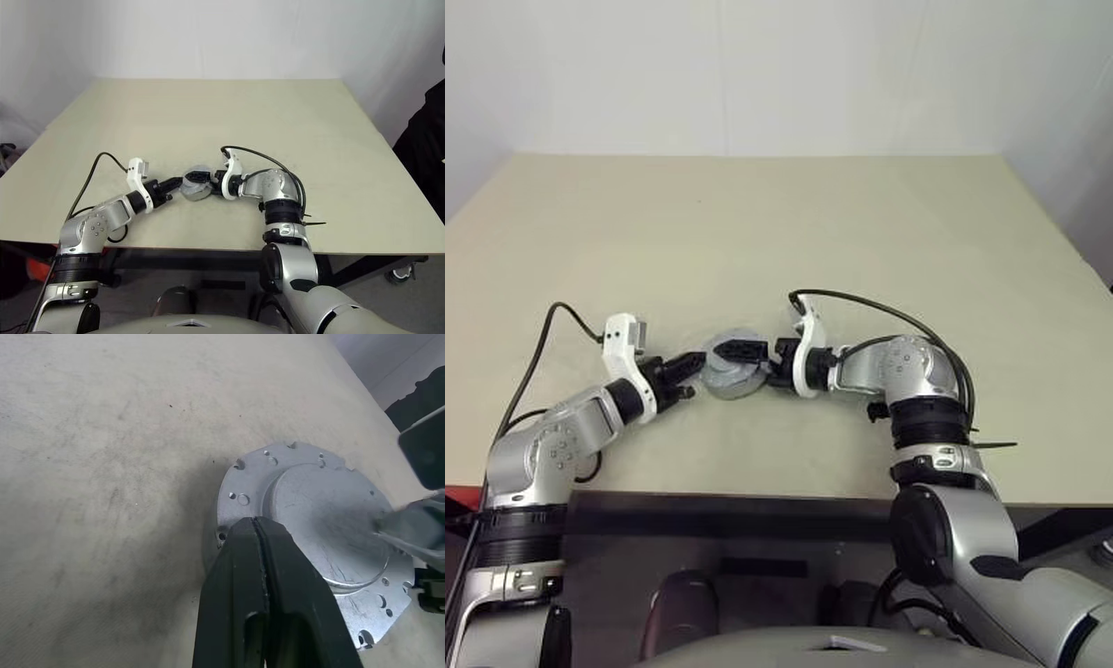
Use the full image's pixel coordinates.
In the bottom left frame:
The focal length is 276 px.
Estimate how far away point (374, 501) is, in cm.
13.3
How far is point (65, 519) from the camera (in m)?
0.087
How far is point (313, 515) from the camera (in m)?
0.115
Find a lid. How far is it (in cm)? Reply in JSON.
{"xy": [313, 508], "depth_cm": 11.7}
